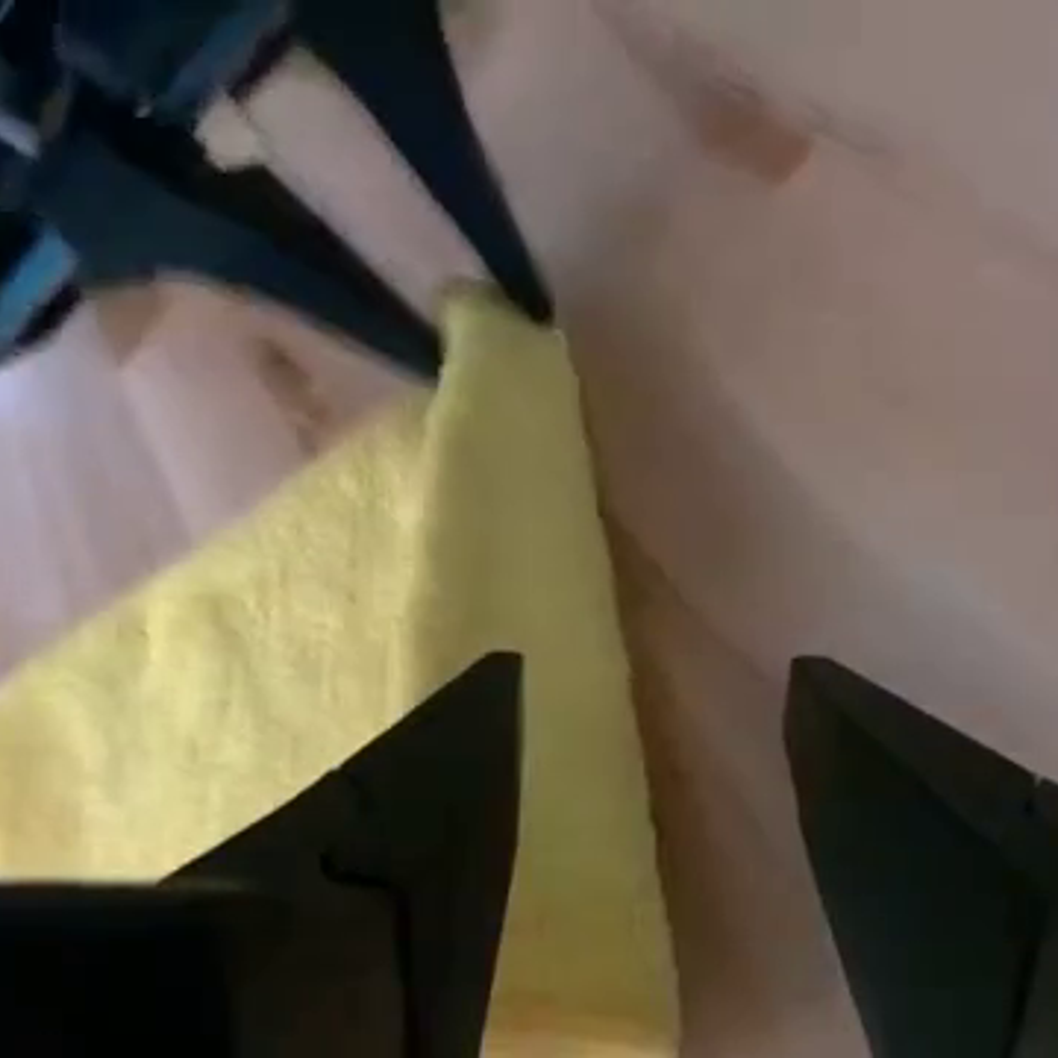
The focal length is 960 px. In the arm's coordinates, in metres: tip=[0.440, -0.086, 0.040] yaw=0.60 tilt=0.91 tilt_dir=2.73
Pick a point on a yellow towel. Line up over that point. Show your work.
Yellow towel: at (80, 753)
Going straight down, the gripper lands at: (819, 756)
Gap right in the picture ≈ -0.180 m
Gap up in the picture ≈ 0.015 m
Picture right, in the arm's axes = (cos(yaw), sin(yaw)) = (cos(0.60), sin(0.60)) = (0.825, 0.565)
Picture up, in the arm's axes = (-sin(yaw), cos(yaw)) = (-0.565, 0.825)
Move = gap right · picture right + gap up · picture up = -0.180 · (0.825, 0.565) + 0.015 · (-0.565, 0.825) = (-0.157, -0.089) m
Goal = tip + move = (0.440, -0.086) + (-0.157, -0.089) = (0.283, -0.175) m
Length of the move = √((-0.157)² + (-0.089)²) = 0.180 m
Lined up already (within 0.02 m)? 0.180 ≥ 0.02, so no
